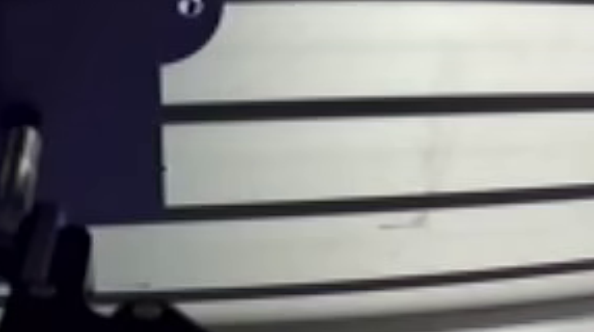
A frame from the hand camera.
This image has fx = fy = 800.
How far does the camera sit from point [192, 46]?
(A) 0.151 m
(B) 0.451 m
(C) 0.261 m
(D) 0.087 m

(C)

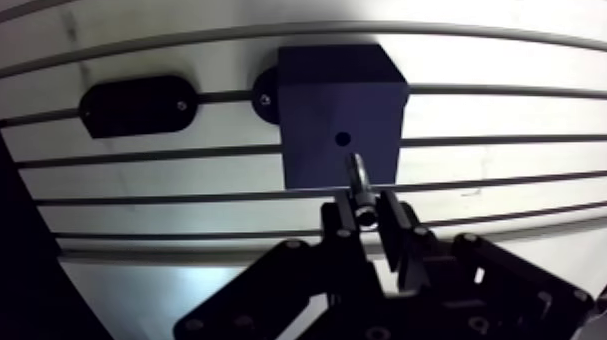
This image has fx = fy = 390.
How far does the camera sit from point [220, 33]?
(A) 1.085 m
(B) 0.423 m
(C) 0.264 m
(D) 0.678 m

(C)

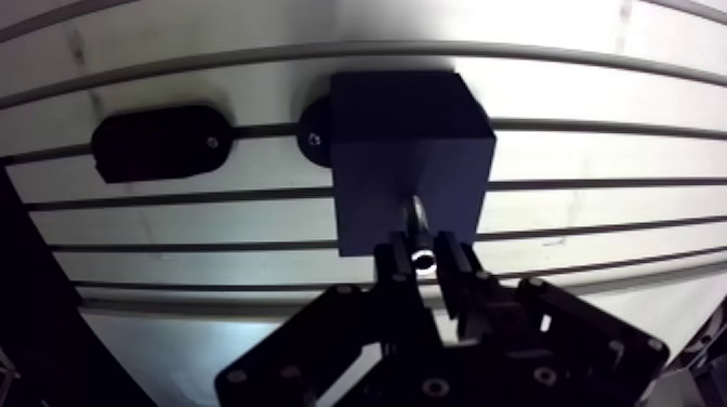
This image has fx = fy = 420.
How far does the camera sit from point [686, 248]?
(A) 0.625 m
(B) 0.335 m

(B)

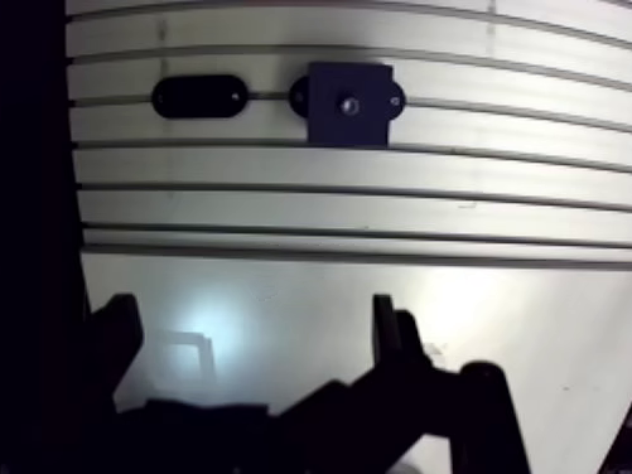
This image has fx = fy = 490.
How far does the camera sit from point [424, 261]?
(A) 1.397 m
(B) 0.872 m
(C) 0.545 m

(C)

